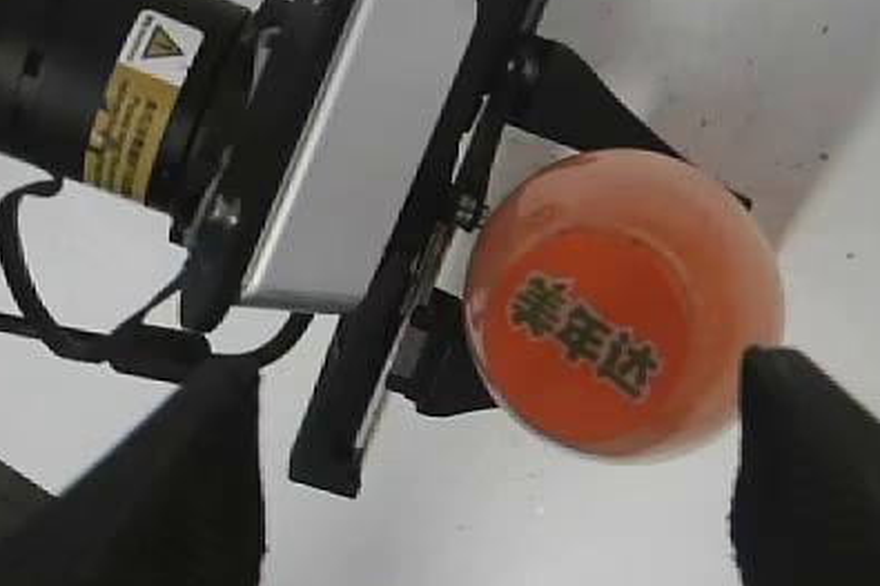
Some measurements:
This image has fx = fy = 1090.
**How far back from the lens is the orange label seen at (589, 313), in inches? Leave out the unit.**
5.7

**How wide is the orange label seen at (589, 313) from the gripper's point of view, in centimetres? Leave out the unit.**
2.8

